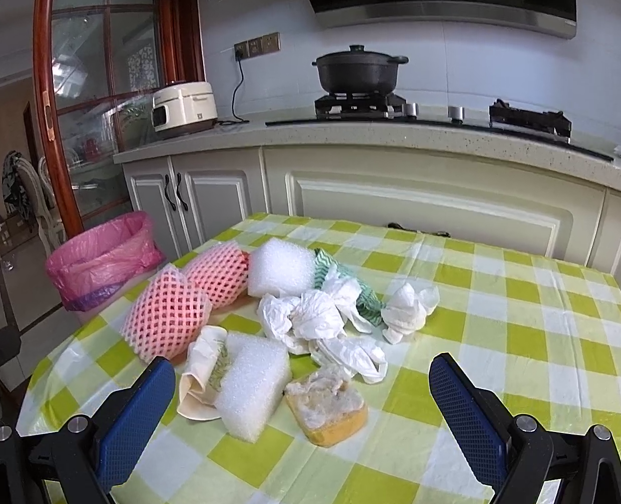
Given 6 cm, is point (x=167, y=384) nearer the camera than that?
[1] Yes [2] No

2

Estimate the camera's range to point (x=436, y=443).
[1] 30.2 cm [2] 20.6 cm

2

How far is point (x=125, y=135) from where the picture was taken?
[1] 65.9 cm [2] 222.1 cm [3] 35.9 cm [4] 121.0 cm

4

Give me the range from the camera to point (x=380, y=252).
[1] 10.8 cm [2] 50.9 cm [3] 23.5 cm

2

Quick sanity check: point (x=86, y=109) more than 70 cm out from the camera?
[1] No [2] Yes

2

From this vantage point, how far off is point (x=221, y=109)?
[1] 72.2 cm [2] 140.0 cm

2

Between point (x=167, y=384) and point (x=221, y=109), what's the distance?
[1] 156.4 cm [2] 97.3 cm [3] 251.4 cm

1

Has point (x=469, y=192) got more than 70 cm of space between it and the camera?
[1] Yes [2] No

2

